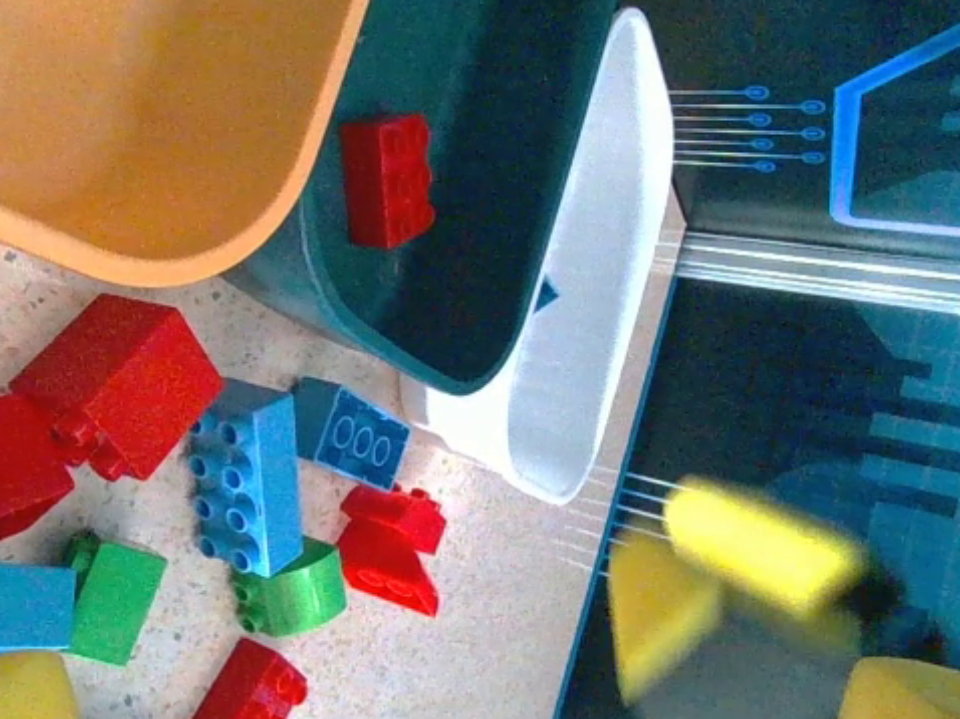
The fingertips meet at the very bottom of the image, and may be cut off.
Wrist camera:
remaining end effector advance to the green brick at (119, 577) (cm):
10.2
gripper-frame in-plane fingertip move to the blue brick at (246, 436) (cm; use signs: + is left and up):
[6.8, -5.1]
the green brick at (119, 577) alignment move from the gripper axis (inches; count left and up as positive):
[3.7, -2.7]
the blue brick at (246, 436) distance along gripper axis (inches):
6.0
